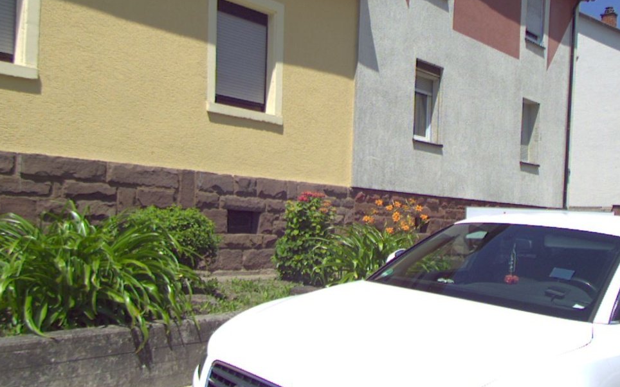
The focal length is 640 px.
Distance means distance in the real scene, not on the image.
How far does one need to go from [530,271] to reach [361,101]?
6.50 metres

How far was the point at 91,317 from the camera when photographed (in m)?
4.99

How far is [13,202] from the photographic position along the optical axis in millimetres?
6573

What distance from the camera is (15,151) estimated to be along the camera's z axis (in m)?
6.56

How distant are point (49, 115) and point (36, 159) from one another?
0.50m

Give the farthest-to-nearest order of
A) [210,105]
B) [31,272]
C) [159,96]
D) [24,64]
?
1. [210,105]
2. [159,96]
3. [24,64]
4. [31,272]

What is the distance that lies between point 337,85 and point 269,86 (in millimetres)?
1403

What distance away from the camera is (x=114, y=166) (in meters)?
7.37

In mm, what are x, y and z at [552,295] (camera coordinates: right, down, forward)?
(1615, 654, 4237)

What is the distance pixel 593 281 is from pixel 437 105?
967cm

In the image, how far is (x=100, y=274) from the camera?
4881mm

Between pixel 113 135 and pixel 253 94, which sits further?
pixel 253 94

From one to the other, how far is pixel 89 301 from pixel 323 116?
5.86 meters

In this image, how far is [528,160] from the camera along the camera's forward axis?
15.6 meters

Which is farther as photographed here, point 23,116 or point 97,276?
point 23,116

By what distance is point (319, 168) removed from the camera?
32.8ft

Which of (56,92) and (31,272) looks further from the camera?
(56,92)

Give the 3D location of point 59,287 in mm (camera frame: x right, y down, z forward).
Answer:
(-1847, 672, 4676)

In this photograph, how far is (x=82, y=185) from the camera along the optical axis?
23.1 ft

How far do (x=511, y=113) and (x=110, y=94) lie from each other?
32.0 ft

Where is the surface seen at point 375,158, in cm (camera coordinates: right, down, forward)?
(111, -57, 1088)

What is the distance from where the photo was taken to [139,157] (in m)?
7.69

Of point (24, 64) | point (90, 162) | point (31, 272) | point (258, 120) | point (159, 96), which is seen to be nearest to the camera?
point (31, 272)
